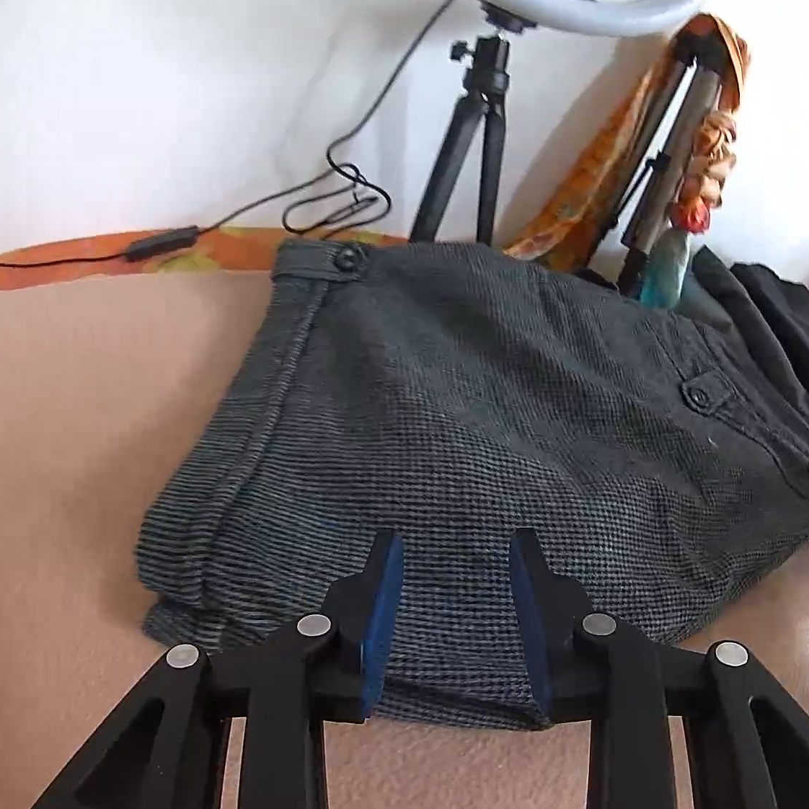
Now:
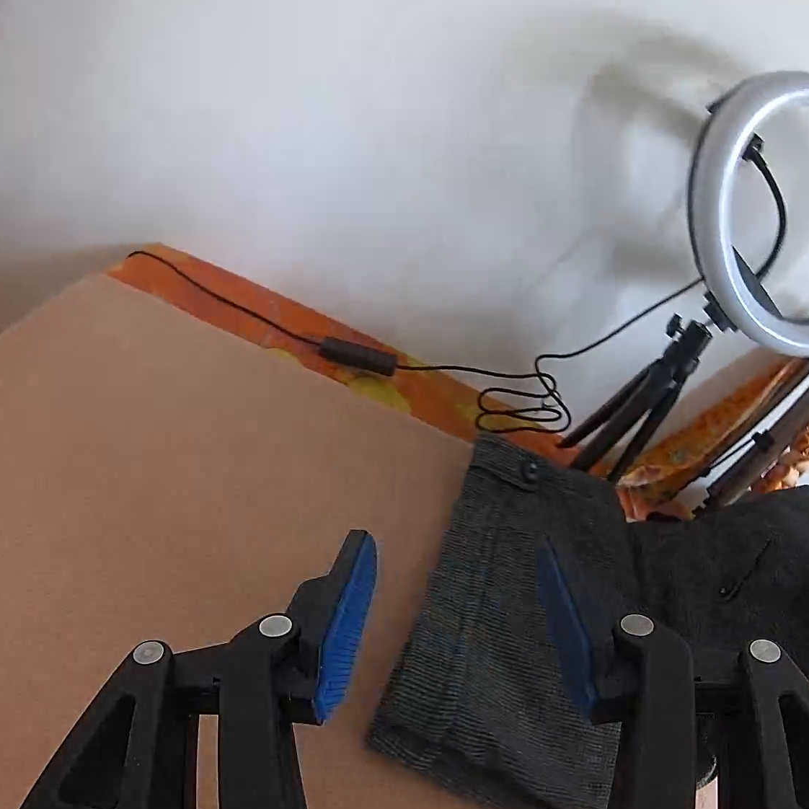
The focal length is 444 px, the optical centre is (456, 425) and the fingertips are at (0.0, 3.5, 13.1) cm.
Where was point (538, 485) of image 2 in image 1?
[363, 272]
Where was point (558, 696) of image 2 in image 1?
[425, 515]
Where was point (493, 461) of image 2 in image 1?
[298, 263]
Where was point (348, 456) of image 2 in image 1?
[145, 330]
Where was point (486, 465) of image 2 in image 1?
[290, 270]
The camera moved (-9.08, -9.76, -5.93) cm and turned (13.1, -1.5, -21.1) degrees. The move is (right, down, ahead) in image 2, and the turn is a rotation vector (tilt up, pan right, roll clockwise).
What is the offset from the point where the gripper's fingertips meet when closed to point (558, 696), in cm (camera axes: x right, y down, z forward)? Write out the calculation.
Match in image 1: (425, 515)
Lens distortion: too large to triangulate
Depth: about 22.2 cm
Right of the camera: about 6.0 cm
Down from the camera: about 16.0 cm
Offset = (right, down, depth) - fingertips = (6.0, 16.0, 22.2) - (0.0, 3.5, 13.1) = (6.0, 12.5, 9.1) cm
Would the fingertips close on that exact spot? no
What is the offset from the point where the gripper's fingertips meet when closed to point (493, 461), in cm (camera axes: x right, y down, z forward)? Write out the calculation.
Match in image 1: (298, 263)
Lens distortion: too large to triangulate
Depth: about 33.7 cm
Right of the camera = (x - centre x) * depth / focal length = (493 - 456) * 33.7 / 444 = 2.8 cm
Down from the camera = (y - centre y) * depth / focal length = (461 - 425) * 33.7 / 444 = 2.7 cm
Offset = (right, down, depth) - fingertips = (2.8, 2.7, 33.7) - (0.0, 3.5, 13.1) = (2.8, -0.8, 20.6) cm
Would the fingertips close on that exact spot? no
